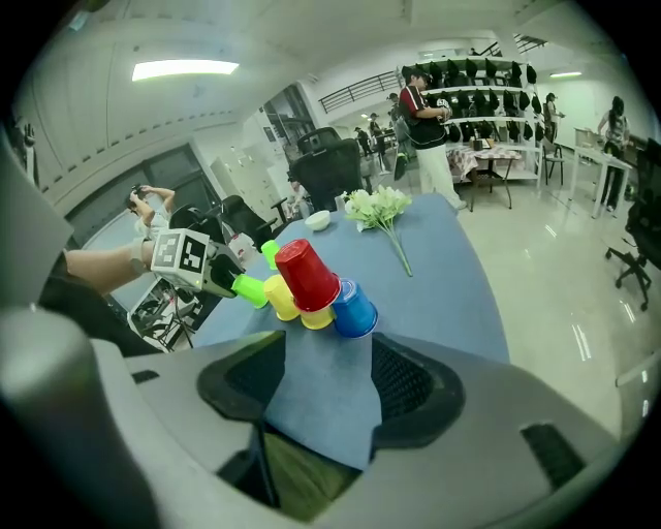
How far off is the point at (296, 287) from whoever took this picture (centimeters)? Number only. 18.6
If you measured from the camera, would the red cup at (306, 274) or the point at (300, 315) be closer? red cup at (306, 274)
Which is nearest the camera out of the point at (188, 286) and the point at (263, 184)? point at (188, 286)
